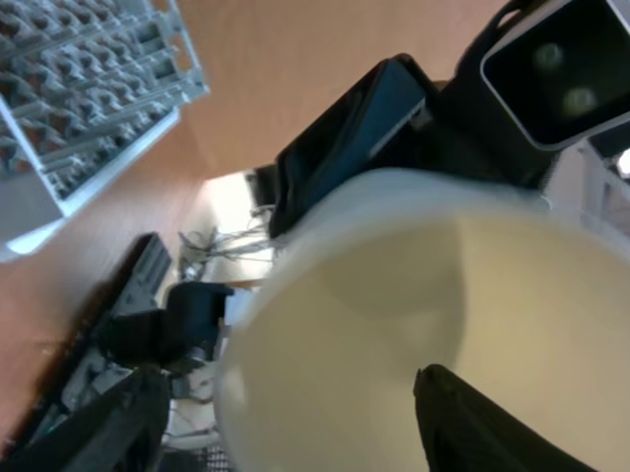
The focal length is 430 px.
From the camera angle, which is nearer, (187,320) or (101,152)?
(187,320)

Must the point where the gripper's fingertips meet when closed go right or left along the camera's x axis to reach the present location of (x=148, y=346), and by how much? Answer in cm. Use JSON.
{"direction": "left", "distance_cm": 16.3}

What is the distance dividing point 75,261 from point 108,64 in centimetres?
29.5

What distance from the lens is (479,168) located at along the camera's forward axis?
0.183m

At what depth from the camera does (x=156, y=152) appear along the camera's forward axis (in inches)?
28.94

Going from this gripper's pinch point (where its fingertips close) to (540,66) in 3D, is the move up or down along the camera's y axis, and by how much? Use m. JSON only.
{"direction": "up", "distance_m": 0.092}

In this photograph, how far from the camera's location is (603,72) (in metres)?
0.141

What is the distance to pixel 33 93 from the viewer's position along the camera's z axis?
17.78 inches

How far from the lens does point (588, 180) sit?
343.0 cm

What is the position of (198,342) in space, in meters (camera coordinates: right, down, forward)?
(-0.118, 0.108, 0.425)

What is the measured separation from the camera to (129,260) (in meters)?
0.587

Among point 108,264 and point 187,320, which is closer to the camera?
point 187,320

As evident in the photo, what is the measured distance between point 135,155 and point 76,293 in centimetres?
23.0

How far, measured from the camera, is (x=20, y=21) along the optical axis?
444 millimetres

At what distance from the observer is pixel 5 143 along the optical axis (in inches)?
12.68

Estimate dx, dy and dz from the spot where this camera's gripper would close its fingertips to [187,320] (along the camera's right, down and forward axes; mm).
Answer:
(-125, 53, 335)

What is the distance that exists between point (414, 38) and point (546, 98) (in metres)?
0.725

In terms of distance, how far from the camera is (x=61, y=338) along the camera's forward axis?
434mm

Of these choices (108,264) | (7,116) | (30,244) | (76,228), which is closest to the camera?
(7,116)

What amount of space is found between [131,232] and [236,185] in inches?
112.50

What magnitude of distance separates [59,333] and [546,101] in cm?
47.4

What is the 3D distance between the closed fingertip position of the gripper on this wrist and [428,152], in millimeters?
123

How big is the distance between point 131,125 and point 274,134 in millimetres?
341

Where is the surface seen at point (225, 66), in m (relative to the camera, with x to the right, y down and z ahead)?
(-0.179, -0.336, 0.832)

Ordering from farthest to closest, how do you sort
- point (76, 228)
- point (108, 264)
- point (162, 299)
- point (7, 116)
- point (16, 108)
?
point (162, 299) > point (108, 264) > point (76, 228) > point (16, 108) > point (7, 116)

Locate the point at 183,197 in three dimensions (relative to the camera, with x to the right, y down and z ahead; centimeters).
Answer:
(-25.1, -7.3, 79.7)

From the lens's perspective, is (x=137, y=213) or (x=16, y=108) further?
(x=137, y=213)
